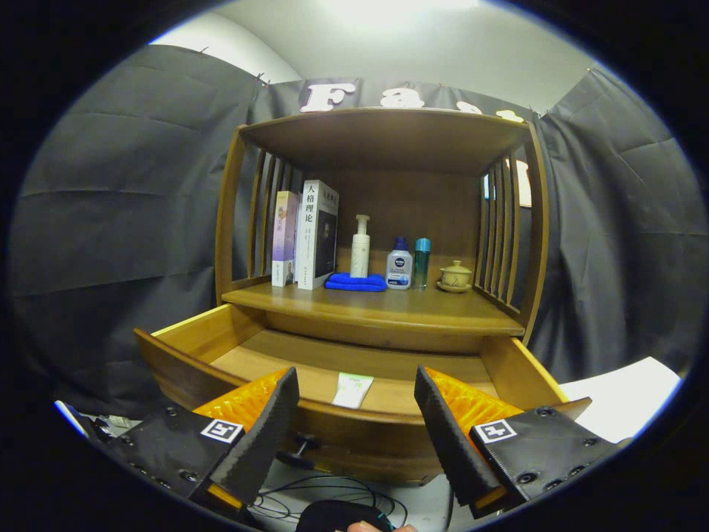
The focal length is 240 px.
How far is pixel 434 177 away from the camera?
62.2 centimetres

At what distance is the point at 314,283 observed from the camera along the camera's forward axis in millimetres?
513

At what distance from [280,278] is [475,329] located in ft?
1.30

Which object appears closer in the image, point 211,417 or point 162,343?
point 211,417

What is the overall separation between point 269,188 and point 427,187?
42.3cm

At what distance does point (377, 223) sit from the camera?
66.6cm

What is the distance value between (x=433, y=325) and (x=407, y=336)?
0.12 meters

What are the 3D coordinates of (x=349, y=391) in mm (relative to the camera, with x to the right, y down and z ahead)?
(-8, 207, 304)

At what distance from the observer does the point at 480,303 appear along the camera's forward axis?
44.1cm

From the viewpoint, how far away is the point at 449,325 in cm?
31.7

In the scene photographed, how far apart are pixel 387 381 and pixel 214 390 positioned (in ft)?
0.85

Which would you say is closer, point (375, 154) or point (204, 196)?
point (375, 154)

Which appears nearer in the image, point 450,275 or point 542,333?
point 450,275

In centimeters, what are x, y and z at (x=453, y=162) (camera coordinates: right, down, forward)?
(23.8, -29.3, 50.3)

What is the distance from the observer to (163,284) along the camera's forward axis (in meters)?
0.70

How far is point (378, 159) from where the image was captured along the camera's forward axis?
0.55 m

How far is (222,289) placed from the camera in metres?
0.40

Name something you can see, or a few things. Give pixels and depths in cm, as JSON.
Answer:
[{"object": "white book", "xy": [318, 236], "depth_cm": 51.4}, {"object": "squat bottle", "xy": [399, 270], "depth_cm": 54.9}]
